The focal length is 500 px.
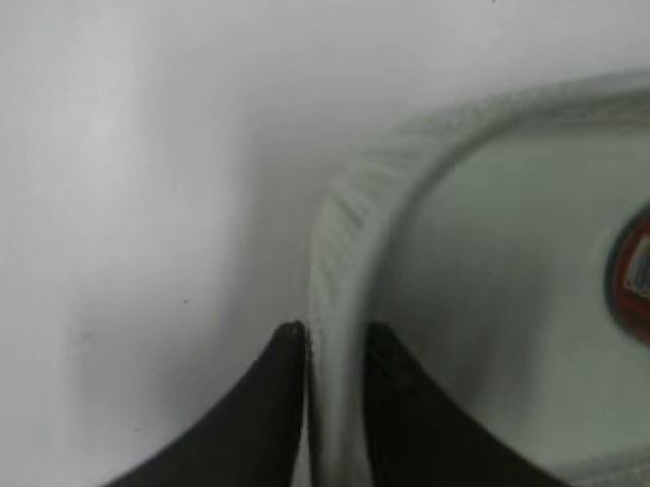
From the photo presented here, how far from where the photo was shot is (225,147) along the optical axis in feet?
0.472

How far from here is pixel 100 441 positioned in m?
0.158

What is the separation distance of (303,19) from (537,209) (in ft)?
0.302

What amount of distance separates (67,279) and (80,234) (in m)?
0.014

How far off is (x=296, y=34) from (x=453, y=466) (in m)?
0.117

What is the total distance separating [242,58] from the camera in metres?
0.139

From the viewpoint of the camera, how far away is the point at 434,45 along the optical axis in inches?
5.84

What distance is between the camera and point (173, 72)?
0.137 metres

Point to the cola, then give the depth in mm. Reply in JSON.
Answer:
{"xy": [635, 274], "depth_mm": 172}

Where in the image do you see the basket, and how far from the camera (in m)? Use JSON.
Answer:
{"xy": [344, 245], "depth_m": 0.157}

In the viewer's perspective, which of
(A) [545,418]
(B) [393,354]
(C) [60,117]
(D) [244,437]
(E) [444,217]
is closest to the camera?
(D) [244,437]

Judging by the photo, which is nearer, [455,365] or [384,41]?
[384,41]

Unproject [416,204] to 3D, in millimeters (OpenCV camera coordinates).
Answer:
(28, -12, 156)

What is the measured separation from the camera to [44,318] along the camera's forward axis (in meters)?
0.146

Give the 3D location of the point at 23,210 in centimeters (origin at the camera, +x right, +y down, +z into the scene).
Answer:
(-8.2, -0.9, 13.8)

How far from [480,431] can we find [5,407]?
0.138m

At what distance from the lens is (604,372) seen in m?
0.183

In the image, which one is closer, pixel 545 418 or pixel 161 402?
pixel 161 402

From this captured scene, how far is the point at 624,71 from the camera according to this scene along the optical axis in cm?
16.1
